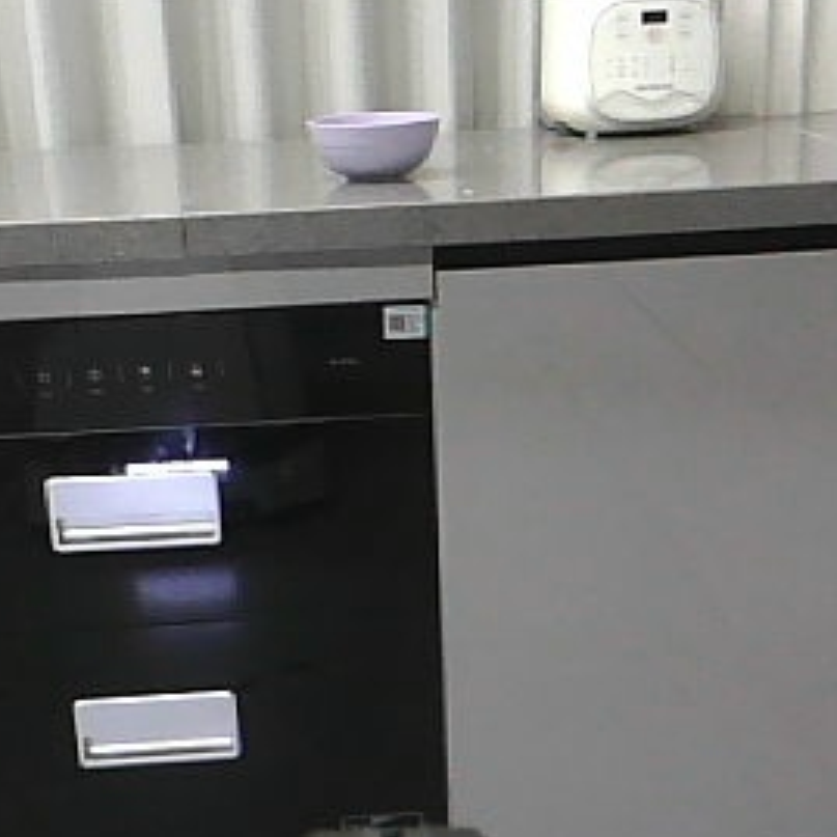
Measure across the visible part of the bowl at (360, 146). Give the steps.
True size ~ 11.2 cm
Edge pixels: (319, 148), (434, 143)
Size in the image = sqrt((434 - 319)**2 + (148 - 143)**2) = 115 px
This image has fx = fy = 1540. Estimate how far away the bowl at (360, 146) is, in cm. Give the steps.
Depth = focal length * true size / size in the image = 1540 * 11.2 / 115 = 150.0 cm
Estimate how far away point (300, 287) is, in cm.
141.7
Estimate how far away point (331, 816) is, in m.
1.627
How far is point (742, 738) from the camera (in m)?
1.616
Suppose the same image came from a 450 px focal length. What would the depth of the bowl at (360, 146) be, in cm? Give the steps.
Depth = focal length * true size / size in the image = 450 * 11.2 / 115 = 43.8 cm
